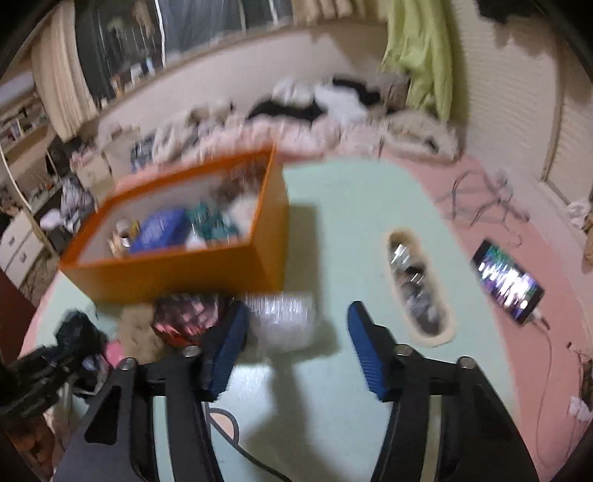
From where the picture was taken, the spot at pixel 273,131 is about 53.0 centimeters away.
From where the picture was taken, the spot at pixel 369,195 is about 23.5 centimeters away.
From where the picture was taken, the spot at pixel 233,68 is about 96.4 centimeters away.
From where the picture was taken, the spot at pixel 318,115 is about 87.8 centimeters away.
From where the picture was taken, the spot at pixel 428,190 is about 50.2 centimeters away.
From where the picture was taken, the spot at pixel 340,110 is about 84.0 centimeters away.
